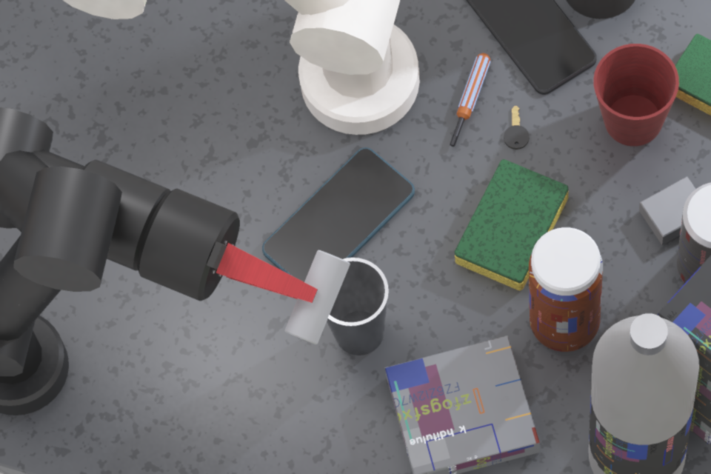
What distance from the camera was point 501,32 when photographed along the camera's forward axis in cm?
256.3

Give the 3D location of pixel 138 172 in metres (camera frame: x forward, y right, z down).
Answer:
(2.539, -0.209, -0.062)

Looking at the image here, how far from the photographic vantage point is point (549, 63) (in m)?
2.546

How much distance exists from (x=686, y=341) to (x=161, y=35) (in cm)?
68.9

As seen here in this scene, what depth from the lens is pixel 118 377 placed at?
2.458 metres

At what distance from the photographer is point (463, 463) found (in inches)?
93.47

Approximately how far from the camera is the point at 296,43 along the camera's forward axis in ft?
7.885

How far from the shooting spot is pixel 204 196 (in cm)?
252.5

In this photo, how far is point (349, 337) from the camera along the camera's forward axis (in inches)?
94.14

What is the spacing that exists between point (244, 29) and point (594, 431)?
0.576m

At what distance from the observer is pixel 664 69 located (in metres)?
2.470

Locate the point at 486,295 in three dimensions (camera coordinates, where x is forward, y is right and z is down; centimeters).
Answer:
(246.6, 12.2, 5.4)

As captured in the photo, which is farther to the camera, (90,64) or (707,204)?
(90,64)

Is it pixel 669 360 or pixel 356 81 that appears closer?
pixel 669 360

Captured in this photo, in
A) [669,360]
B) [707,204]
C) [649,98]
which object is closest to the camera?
[669,360]

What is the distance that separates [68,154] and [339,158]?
264 millimetres

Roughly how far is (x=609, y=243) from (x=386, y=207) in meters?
0.213
